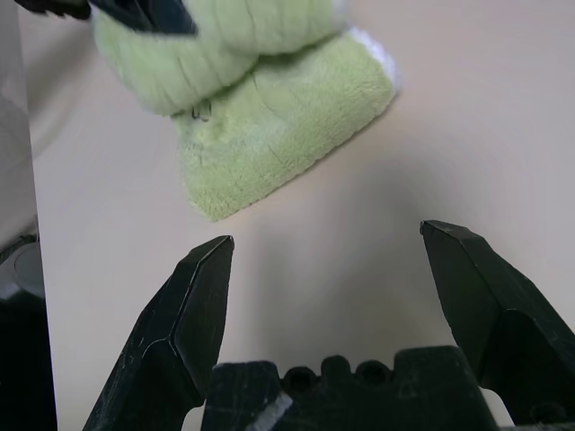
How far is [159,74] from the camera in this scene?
0.18 m

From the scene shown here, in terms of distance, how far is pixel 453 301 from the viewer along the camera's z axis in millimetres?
100

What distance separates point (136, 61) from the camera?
0.18 metres

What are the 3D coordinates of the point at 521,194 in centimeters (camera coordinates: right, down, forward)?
(10.7, -0.9, 15.7)

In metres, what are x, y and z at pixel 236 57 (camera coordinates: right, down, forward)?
(-0.024, -0.081, 0.182)

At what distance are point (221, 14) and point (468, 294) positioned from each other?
0.503 feet

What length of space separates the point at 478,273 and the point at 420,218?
0.07m

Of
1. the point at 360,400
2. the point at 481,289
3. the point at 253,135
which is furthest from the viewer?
the point at 253,135

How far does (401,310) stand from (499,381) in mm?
61

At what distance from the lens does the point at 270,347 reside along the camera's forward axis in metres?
0.15

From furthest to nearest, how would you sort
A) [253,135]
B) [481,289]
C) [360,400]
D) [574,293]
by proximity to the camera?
[253,135], [574,293], [481,289], [360,400]

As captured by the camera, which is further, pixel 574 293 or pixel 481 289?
pixel 574 293

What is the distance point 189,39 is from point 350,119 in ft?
0.29

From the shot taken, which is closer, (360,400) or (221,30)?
(360,400)

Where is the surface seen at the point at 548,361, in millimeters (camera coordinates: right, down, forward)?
(50, 28, 66)

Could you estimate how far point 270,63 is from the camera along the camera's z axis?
0.20m

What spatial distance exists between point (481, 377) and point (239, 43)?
16.7cm

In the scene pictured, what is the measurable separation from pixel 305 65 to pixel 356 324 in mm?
136

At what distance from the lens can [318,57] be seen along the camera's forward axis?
189 mm

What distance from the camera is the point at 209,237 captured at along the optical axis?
0.18 m

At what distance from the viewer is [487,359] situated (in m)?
0.08

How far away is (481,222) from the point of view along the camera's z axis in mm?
152

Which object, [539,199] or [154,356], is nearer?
[154,356]
